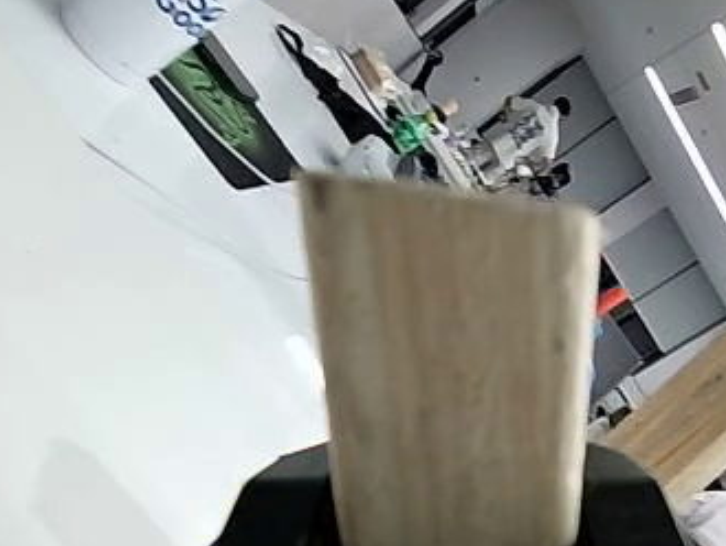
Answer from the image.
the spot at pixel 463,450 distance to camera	60 millimeters.
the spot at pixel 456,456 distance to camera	60 millimeters.
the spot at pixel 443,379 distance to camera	59 millimeters.
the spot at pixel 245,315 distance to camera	500 millimeters.
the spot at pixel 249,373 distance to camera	449 millimeters.
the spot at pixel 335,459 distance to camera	63 millimeters.
